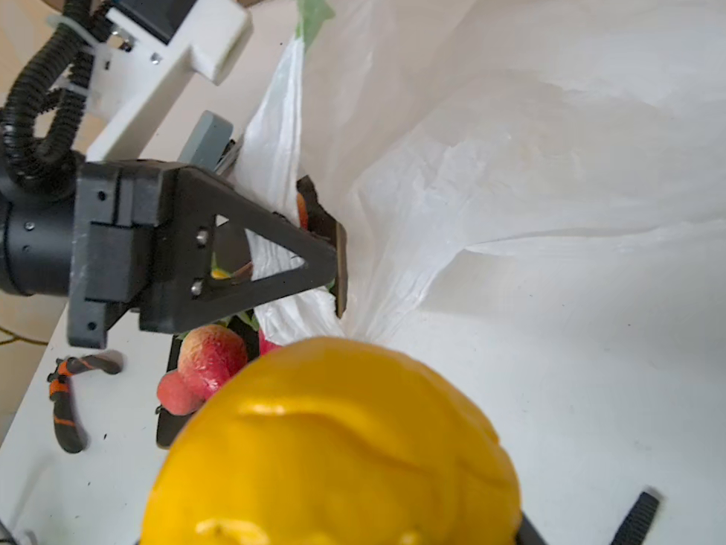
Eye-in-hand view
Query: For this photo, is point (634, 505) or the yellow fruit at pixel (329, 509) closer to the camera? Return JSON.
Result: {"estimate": "yellow fruit at pixel (329, 509)"}
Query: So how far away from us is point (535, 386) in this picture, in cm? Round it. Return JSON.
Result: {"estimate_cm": 29}
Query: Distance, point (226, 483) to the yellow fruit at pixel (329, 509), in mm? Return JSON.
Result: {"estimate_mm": 14}
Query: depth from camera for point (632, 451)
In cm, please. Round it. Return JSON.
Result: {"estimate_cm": 26}
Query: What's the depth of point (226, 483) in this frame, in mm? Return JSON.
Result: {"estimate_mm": 66}
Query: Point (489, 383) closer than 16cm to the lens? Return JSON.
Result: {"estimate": false}
